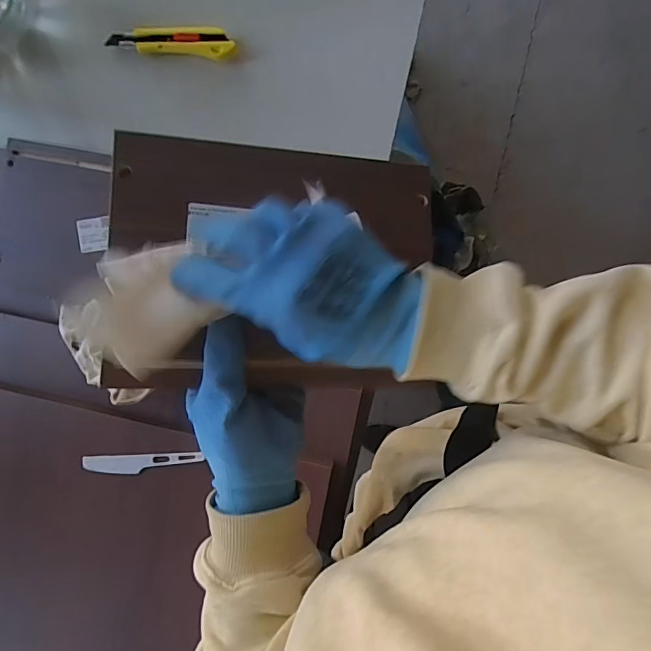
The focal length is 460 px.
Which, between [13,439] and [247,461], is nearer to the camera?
[247,461]

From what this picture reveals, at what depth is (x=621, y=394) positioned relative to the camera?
260 millimetres

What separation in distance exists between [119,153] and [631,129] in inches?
59.31

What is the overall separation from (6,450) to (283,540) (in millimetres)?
453

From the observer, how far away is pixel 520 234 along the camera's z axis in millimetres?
1463

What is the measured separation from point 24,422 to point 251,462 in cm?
42.5

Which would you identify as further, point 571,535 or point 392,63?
point 392,63

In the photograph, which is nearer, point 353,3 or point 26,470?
point 353,3

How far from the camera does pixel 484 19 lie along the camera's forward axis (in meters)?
1.297

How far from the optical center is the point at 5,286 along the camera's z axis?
60.1 centimetres

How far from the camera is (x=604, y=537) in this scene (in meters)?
0.185

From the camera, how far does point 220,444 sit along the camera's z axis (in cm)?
30.5

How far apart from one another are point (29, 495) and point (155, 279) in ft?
1.576

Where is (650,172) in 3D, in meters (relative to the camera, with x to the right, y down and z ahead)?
(0.967, -0.456, 1.361)

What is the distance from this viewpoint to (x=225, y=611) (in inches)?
12.13

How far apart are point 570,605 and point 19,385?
2.072ft

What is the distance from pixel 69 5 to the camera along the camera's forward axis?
2.010ft

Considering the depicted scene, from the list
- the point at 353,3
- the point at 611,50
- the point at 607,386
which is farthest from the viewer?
the point at 611,50

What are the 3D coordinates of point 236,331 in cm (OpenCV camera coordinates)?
(-6.3, 0.4, 32.6)

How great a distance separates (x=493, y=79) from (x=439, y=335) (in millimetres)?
1356

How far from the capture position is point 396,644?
7.59 inches

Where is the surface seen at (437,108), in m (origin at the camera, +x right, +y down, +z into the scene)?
(0.343, -0.662, 1.396)

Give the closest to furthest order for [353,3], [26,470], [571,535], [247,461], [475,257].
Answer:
[571,535] → [247,461] → [353,3] → [26,470] → [475,257]
